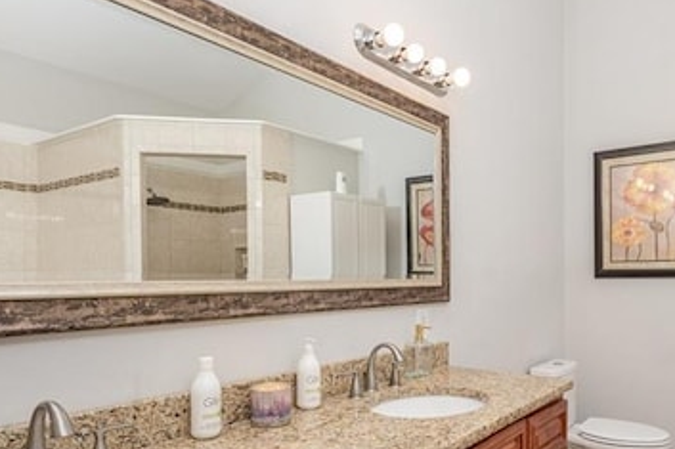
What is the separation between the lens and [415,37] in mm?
2089

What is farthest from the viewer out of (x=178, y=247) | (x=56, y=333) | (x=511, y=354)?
(x=511, y=354)

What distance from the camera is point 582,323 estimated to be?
9.70 feet

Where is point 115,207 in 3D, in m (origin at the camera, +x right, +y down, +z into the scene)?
(-0.45, -0.03, 1.21)

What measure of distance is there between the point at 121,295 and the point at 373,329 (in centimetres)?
88

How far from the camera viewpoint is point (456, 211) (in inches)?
87.4

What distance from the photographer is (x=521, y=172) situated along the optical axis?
2693 millimetres

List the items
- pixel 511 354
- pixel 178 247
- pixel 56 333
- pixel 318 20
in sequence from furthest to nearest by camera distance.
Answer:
pixel 511 354, pixel 318 20, pixel 178 247, pixel 56 333

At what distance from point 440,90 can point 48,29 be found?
4.32 feet

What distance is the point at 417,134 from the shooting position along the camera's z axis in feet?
6.72

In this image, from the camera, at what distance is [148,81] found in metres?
1.30

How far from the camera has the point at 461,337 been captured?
2.18m

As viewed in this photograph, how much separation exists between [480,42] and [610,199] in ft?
3.98

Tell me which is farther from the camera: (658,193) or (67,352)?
(658,193)

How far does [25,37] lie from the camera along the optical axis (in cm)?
115

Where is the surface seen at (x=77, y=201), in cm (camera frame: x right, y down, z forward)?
(-50, -4, 115)

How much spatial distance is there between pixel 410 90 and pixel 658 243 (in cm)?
171

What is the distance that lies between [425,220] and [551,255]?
4.21 feet

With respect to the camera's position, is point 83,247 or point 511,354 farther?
point 511,354

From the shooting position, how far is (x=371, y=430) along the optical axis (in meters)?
1.22

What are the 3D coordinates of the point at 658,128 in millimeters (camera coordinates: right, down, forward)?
(1779, -529, 2776)

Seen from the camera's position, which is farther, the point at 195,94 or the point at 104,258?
the point at 195,94

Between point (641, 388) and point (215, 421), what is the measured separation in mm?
2523
